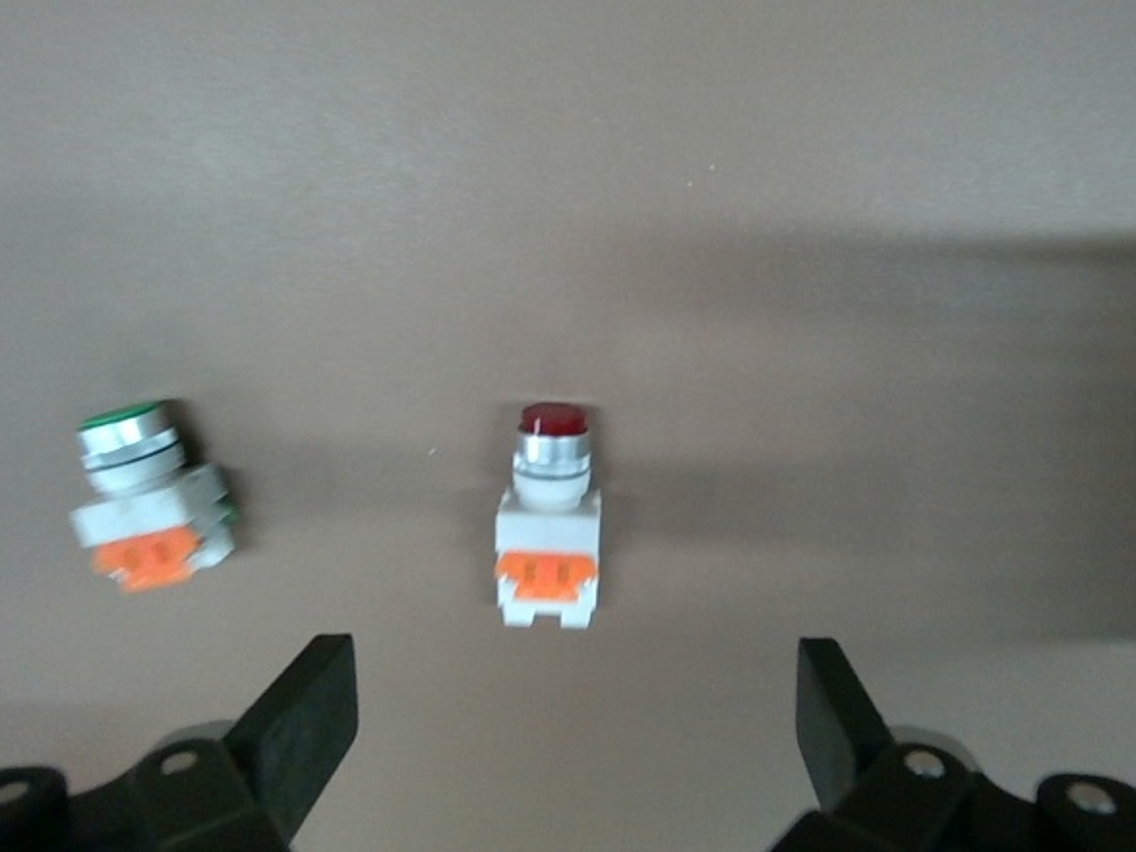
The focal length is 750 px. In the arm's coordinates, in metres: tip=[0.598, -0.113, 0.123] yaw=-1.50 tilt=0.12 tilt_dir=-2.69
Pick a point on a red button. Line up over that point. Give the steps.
Red button: pixel (542, 417)
Going straight down, the gripper lands at: (580, 511)
Gap right in the picture ≈ -0.013 m
Gap up in the picture ≈ 0.033 m
Picture right, in the arm's axes = (cos(yaw), sin(yaw)) = (cos(-1.50), sin(-1.50)) = (0.071, -0.997)
Picture up, in the arm's axes = (-sin(yaw), cos(yaw)) = (0.997, 0.071)
Move = gap right × picture right + gap up × picture up = -0.013 × (0.071, -0.997) + 0.033 × (0.997, 0.071) = (0.032, 0.015) m
Target = tip + move = (0.598, -0.113) + (0.032, 0.015) = (0.630, -0.098) m
Distance to move = √(0.032² + 0.015²) = 0.035 m
Lined up already (within 0.02 m)? 0.035 ≥ 0.02, so no
